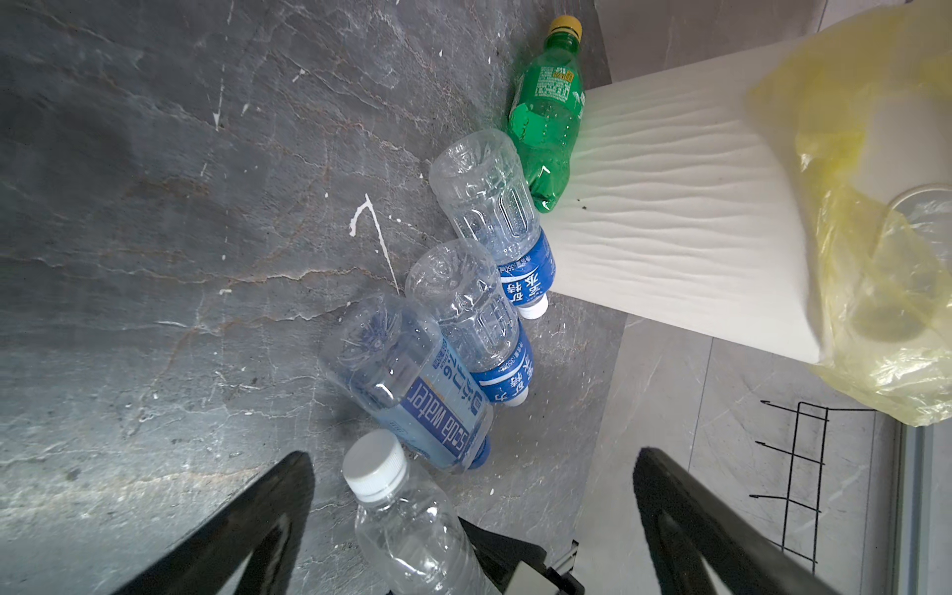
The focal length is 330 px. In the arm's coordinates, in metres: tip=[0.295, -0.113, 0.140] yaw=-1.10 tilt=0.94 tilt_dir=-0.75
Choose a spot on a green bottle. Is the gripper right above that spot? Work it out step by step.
Green bottle: at (547, 110)
Going straight down, the gripper lands at: (271, 358)
Offset right in the picture ≈ 0.192 m
Offset up in the picture ≈ 0.144 m
Picture right, in the arm's axes = (cos(yaw), sin(yaw)) = (cos(-1.10), sin(-1.10)) = (0.454, -0.891)
Picture up, in the arm's axes = (-sin(yaw), cos(yaw)) = (0.891, 0.454)
Move = offset right × picture right + offset up × picture up = 0.192 × (0.454, -0.891) + 0.144 × (0.891, 0.454) = (0.215, -0.106) m
Goal = tip + move = (0.295, -0.113) + (0.215, -0.106) = (0.510, -0.219) m
Length of the move = √(0.215² + (-0.106)²) = 0.240 m
Lined up (within 0.02 m)? 0.240 ≥ 0.02, so no
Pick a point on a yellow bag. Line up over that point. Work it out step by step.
Yellow bag: at (858, 221)
Going straight down, the gripper lands at: (271, 358)
Offset right in the picture ≈ 0.220 m
Offset up in the picture ≈ 0.063 m
Picture right, in the arm's axes = (cos(yaw), sin(yaw)) = (cos(-1.10), sin(-1.10)) = (0.454, -0.891)
Picture up, in the arm's axes = (-sin(yaw), cos(yaw)) = (0.891, 0.454)
Move = offset right × picture right + offset up × picture up = 0.220 × (0.454, -0.891) + 0.063 × (0.891, 0.454) = (0.156, -0.167) m
Goal = tip + move = (0.295, -0.113) + (0.156, -0.167) = (0.451, -0.280) m
Length of the move = √(0.156² + (-0.167)²) = 0.229 m
Lined up already (within 0.02 m)? 0.229 ≥ 0.02, so no
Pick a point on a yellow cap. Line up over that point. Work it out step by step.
Yellow cap: at (566, 23)
Going straight down, the gripper lands at: (271, 358)
Offset right in the picture ≈ 0.242 m
Offset up in the picture ≈ 0.222 m
Picture right, in the arm's axes = (cos(yaw), sin(yaw)) = (cos(-1.10), sin(-1.10)) = (0.454, -0.891)
Picture up, in the arm's axes = (-sin(yaw), cos(yaw)) = (0.891, 0.454)
Move = offset right × picture right + offset up × picture up = 0.242 × (0.454, -0.891) + 0.222 × (0.891, 0.454) = (0.308, -0.115) m
Goal = tip + move = (0.295, -0.113) + (0.308, -0.115) = (0.603, -0.228) m
Length of the move = √(0.308² + (-0.115)²) = 0.329 m
Lined up already (within 0.02 m)? 0.329 ≥ 0.02, so no
